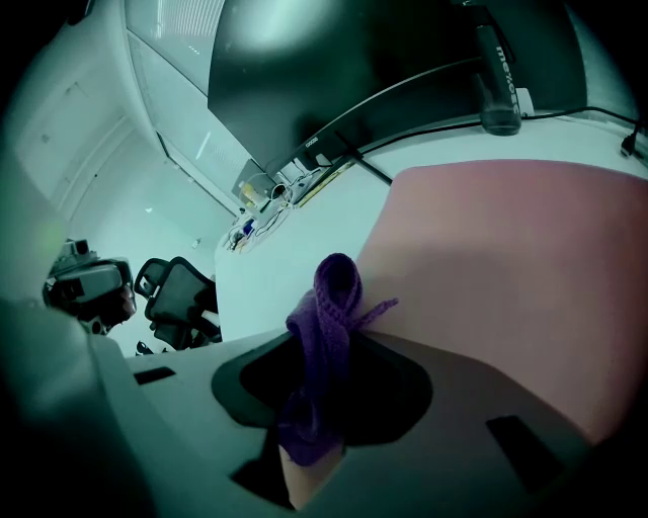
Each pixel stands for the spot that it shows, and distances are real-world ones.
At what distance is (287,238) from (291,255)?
77mm

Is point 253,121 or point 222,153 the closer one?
point 253,121

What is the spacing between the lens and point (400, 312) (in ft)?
0.353

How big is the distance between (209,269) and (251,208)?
8.803ft

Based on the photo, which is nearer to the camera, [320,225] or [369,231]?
[369,231]

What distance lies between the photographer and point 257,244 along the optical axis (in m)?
0.466

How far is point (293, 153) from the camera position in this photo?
0.344 meters

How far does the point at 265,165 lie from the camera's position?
47.0 centimetres

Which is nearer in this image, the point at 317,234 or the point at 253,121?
the point at 317,234

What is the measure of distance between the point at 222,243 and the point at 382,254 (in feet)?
4.880

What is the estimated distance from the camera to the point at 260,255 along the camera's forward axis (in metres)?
0.387

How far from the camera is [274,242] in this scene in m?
0.378

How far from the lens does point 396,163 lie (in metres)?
0.247

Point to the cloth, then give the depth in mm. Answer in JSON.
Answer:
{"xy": [326, 315], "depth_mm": 81}

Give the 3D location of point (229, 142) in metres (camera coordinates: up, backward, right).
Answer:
(0.657, -0.679, -0.547)

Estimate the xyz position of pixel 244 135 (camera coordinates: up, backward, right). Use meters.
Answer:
(0.384, -0.379, -0.253)

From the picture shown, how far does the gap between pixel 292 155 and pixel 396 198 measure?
0.306m

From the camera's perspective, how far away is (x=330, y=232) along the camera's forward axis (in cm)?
24.1
